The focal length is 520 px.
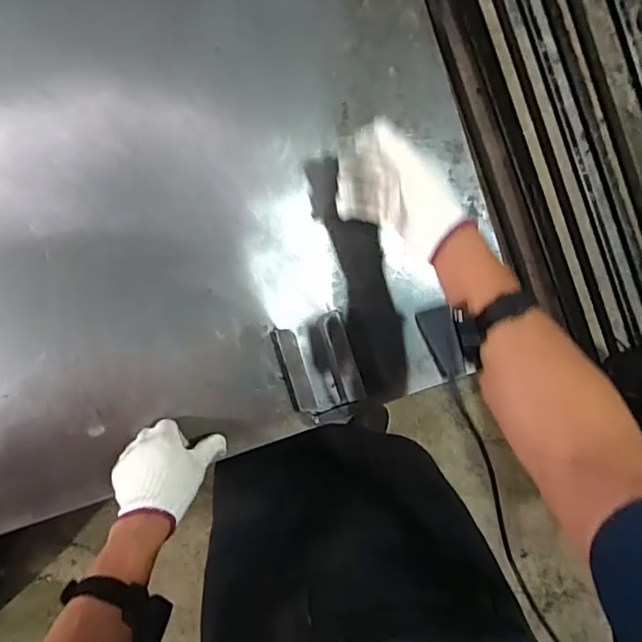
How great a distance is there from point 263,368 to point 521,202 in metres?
1.035

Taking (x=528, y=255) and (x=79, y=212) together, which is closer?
(x=79, y=212)

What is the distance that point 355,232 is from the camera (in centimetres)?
68.2

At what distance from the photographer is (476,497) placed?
59.54 inches

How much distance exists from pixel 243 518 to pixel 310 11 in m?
0.676

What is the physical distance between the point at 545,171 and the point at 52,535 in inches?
63.60

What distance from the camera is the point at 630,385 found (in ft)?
3.840

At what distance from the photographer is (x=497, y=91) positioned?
1352 mm

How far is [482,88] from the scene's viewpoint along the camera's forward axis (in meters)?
1.376

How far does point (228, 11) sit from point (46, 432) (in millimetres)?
587

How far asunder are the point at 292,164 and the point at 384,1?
247 millimetres

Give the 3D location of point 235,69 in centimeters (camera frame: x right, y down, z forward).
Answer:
(-11.0, -32.2, 65.4)

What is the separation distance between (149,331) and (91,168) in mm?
220

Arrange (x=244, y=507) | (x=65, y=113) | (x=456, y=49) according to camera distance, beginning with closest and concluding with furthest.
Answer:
(x=65, y=113), (x=244, y=507), (x=456, y=49)

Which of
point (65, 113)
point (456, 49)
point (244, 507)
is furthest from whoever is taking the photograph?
point (456, 49)

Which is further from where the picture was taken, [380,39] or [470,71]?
[470,71]

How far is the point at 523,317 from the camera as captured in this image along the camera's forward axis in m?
0.470

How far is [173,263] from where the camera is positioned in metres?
0.678

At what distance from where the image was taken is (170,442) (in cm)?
62.2

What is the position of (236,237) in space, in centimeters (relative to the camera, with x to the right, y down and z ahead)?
(-11.0, -10.9, 67.5)

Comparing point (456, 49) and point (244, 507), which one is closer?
point (244, 507)

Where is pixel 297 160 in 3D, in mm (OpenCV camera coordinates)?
(-31, -207, 665)

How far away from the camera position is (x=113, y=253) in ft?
2.178
